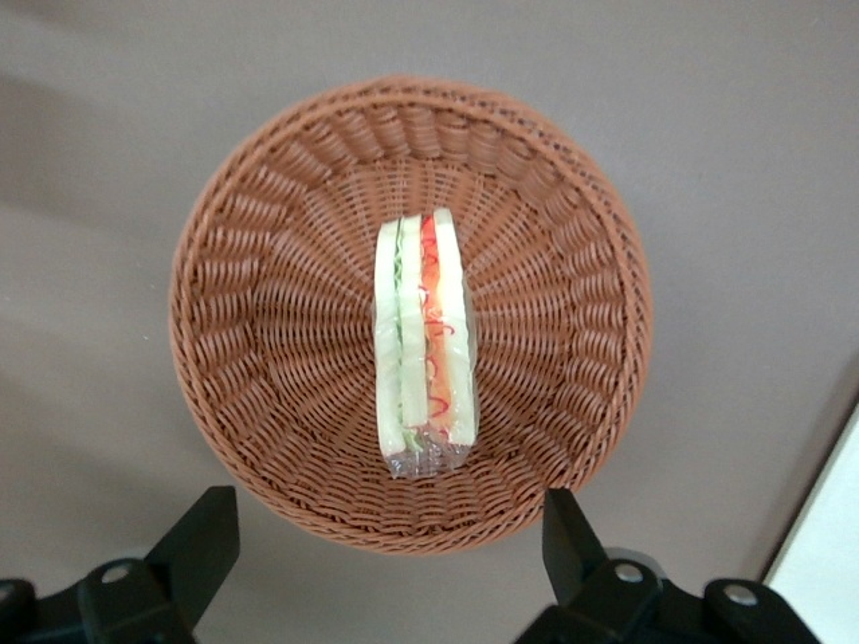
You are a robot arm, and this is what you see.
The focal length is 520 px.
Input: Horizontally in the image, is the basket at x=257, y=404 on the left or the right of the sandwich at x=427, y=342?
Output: left
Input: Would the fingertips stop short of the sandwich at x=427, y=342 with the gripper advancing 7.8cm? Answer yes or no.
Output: Yes.
